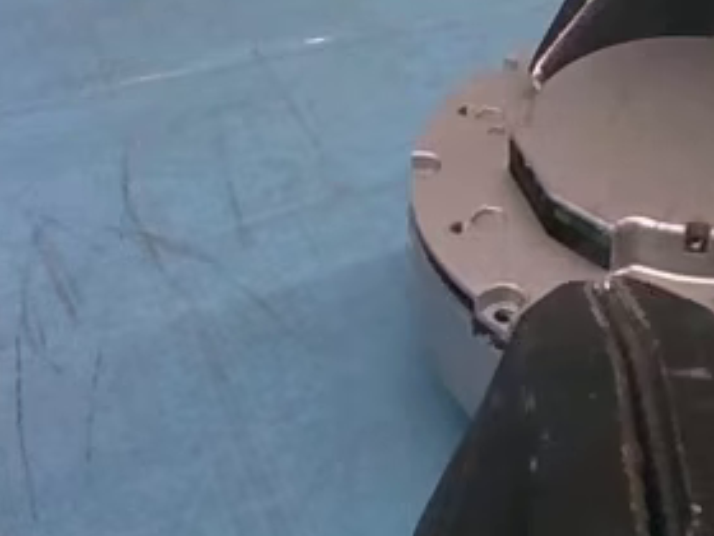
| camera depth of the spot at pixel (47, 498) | 6.8 inches |
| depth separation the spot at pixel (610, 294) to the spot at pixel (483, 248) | 2.1 inches |
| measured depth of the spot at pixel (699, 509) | 2.5 inches |
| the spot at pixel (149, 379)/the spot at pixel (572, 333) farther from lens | The spot at pixel (149, 379) |
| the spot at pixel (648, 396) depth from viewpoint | 2.9 inches |
